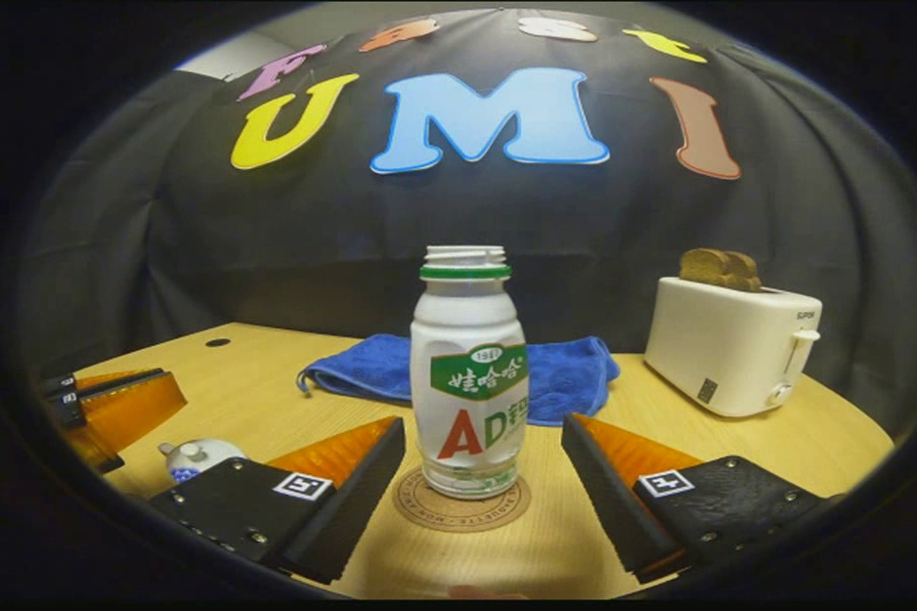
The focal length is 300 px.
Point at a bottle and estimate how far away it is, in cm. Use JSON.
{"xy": [468, 346], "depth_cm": 12.4}
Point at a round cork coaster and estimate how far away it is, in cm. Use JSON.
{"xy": [451, 514], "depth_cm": 15.1}
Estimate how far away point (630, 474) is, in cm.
8.1
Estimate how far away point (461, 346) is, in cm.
12.4
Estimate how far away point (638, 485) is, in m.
0.070
